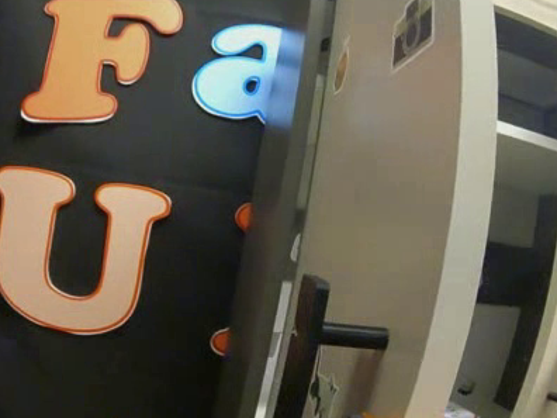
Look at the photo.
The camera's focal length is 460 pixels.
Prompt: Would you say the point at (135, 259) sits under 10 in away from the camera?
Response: no

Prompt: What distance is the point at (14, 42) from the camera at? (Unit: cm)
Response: 70.6 cm, roughly.

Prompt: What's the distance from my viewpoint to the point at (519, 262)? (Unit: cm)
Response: 74.6 cm or so.

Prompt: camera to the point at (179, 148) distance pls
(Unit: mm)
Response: Depth: 748 mm.

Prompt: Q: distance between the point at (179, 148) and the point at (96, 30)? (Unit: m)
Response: 0.311 m

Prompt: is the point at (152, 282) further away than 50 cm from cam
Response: yes

